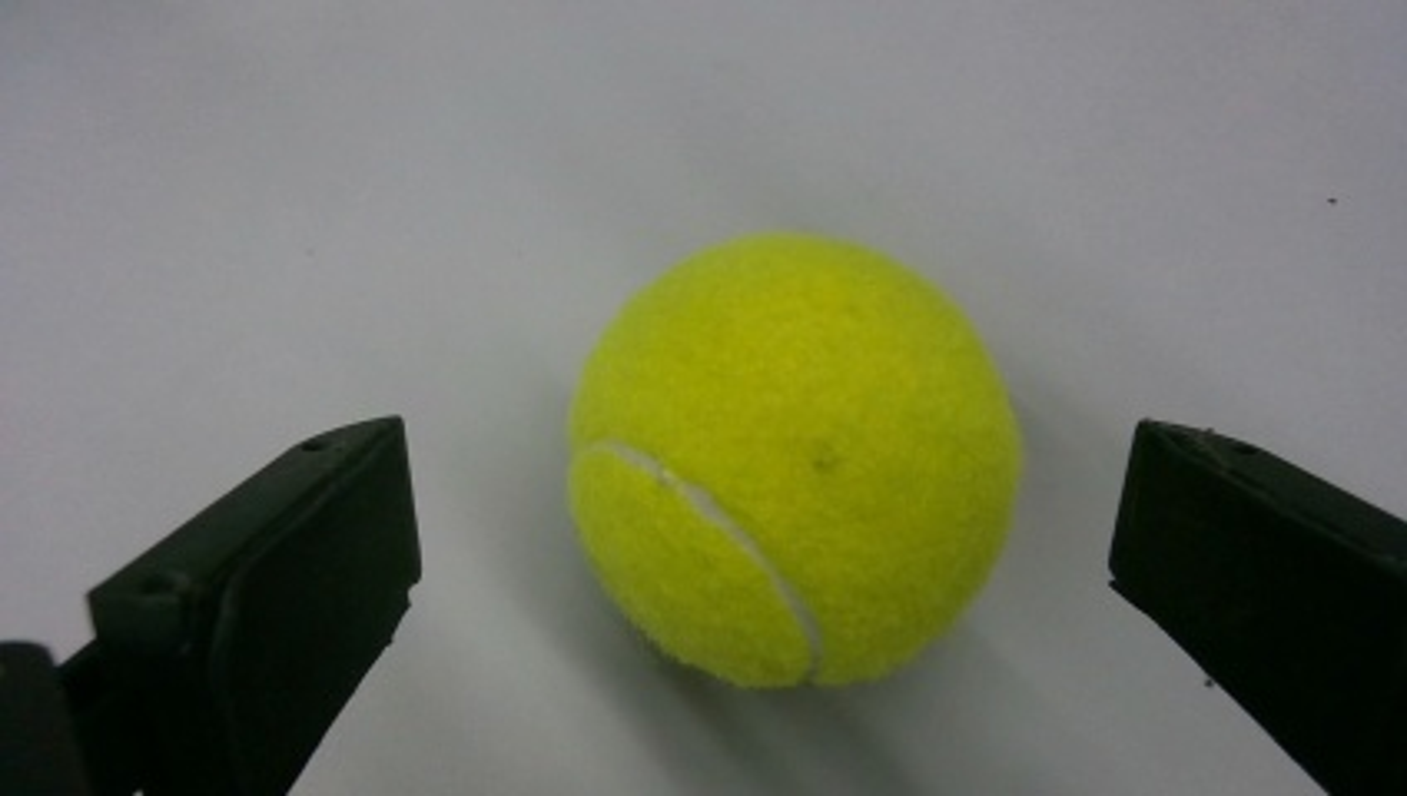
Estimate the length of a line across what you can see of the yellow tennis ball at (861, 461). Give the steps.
Physical span: about 6.1 cm
Endpoints: (569, 461), (1020, 461)
Span in pixels = 1020 - 569 = 451 px
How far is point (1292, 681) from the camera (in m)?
0.068
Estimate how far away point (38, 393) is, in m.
0.154
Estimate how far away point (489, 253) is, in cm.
16.3
